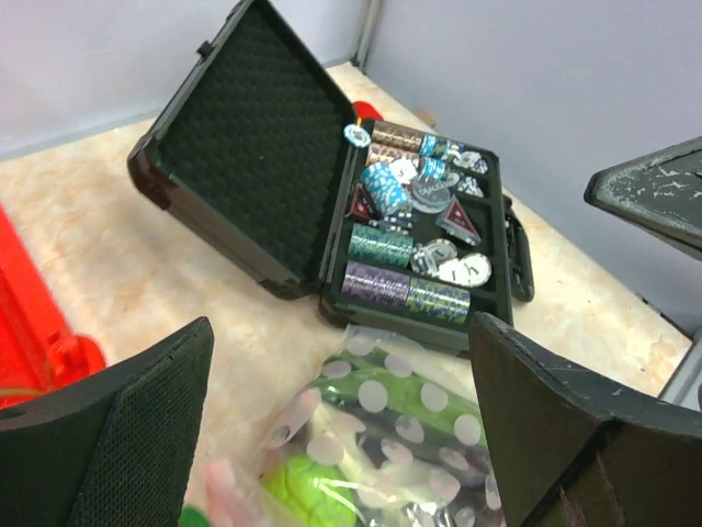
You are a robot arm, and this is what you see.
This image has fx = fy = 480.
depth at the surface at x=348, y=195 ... 571 mm
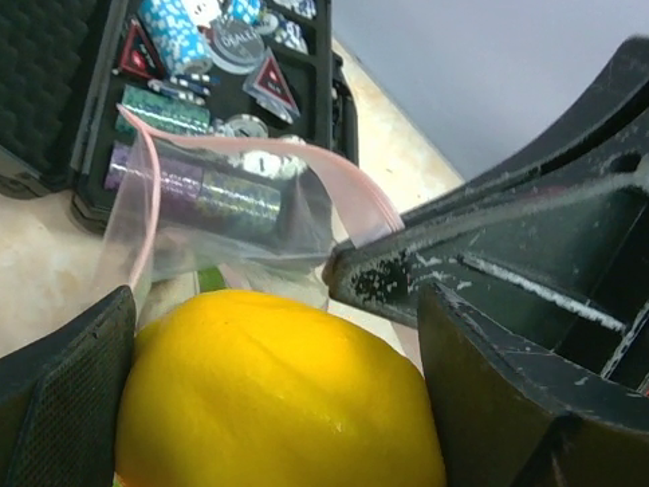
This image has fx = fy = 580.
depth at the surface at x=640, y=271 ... 163 mm
